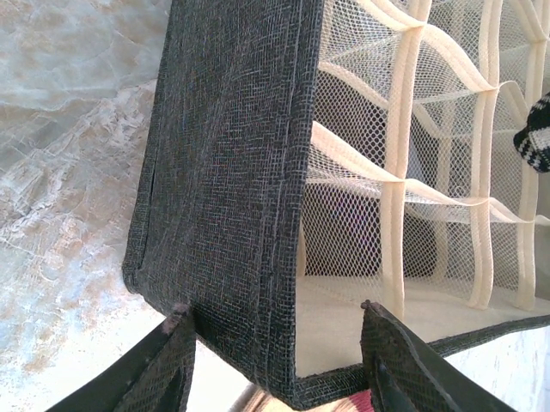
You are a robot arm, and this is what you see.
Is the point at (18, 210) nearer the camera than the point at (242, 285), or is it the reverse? The point at (242, 285)
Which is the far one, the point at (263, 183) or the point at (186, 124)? The point at (186, 124)
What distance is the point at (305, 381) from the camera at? Approximately 79 millimeters
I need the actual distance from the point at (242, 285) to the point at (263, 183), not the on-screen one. Approximately 27 millimeters
